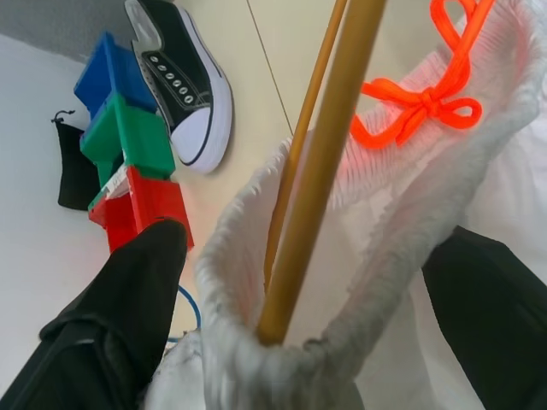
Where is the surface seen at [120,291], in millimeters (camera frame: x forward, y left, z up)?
(62, 28, -16)

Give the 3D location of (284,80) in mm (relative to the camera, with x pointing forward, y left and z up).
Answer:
(356, -13, 133)

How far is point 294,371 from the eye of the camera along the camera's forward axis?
66 millimetres

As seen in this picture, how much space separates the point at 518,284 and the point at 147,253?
0.07 metres

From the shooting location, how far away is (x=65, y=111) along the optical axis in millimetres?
627

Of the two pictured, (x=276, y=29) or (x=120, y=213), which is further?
(x=120, y=213)

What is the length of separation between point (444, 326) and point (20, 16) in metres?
0.79

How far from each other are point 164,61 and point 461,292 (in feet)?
1.48

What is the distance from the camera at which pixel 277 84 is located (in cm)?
36.3

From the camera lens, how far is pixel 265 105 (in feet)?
1.23

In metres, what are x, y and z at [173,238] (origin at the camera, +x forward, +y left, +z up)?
(0.087, 0.025, -0.008)

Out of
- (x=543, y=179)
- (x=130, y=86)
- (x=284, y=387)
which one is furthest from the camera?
(x=130, y=86)

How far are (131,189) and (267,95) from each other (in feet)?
0.67

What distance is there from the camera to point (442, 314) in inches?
3.08

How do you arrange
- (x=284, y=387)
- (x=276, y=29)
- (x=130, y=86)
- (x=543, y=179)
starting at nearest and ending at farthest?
(x=284, y=387) → (x=543, y=179) → (x=276, y=29) → (x=130, y=86)

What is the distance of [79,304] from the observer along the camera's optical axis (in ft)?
0.20

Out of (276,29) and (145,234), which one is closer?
(145,234)

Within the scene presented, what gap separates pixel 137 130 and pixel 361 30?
460mm

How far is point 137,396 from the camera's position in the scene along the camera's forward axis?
6.3 cm

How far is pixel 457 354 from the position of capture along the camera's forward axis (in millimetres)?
76

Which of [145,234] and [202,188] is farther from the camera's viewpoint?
[202,188]

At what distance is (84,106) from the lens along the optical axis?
2.148 feet

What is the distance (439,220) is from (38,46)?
811 mm
